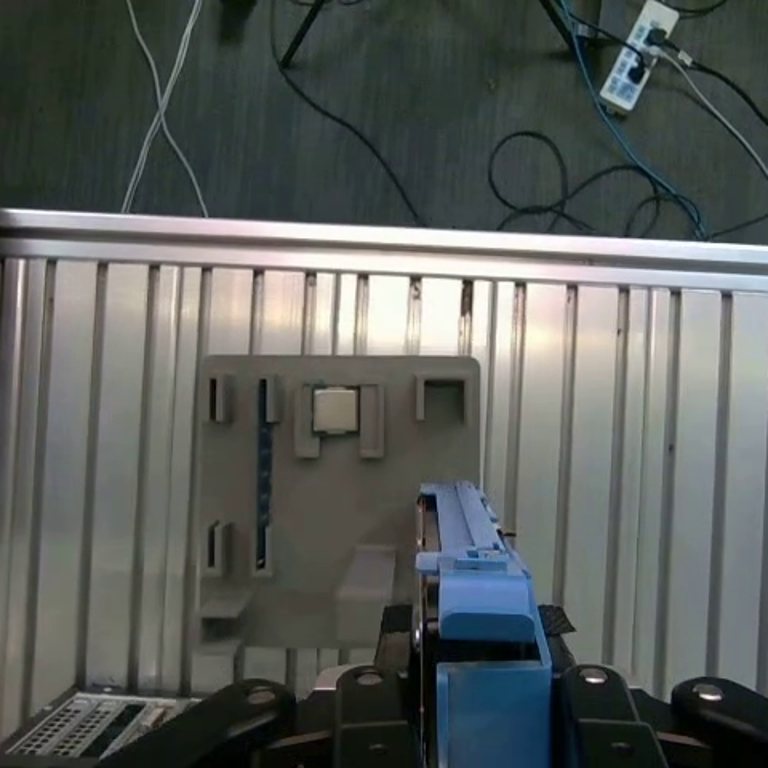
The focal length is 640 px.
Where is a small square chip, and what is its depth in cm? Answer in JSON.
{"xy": [338, 410], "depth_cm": 46.6}
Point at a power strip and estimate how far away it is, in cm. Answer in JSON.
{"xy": [632, 55], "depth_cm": 131.3}
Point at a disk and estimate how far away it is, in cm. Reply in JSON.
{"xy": [472, 578], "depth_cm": 13.3}
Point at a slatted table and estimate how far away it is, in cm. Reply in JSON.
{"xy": [688, 450], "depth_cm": 48.5}
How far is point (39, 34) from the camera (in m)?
1.343
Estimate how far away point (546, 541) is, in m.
0.483
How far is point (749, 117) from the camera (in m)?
1.350
